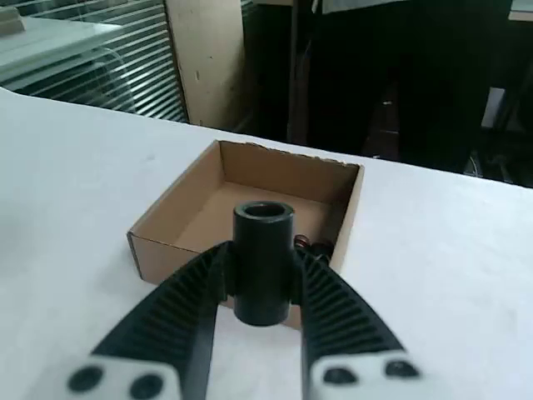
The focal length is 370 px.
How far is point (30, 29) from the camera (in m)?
1.02
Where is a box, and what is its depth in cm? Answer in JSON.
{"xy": [166, 224], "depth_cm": 32.6}
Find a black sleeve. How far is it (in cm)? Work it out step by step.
Location: (263, 258)
Edges: (263, 326), (268, 200)
Size in pixels = √((268 - 263)² + (326 - 200)²) = 126 px
Physical size ≈ 4.5 cm
Depth = focal length × physical size / size in pixels = 370 × 4.5 / 126 = 13.2 cm
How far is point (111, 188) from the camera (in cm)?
40.1
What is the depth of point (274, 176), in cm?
41.0
